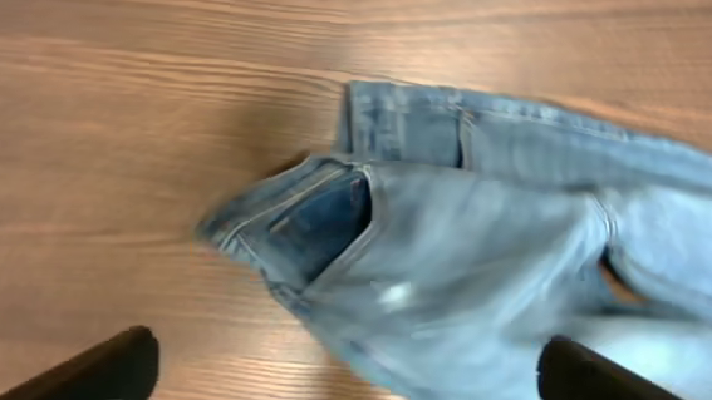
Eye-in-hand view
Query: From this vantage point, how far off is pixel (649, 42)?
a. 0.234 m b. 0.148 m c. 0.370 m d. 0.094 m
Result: c
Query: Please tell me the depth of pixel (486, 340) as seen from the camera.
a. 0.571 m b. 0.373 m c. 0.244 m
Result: b
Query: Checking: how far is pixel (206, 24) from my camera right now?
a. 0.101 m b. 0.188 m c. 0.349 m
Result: c
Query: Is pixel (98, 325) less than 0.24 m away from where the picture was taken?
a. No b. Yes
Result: a
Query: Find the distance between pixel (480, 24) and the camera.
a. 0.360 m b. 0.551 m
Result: a
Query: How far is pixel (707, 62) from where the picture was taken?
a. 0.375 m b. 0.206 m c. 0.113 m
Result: a
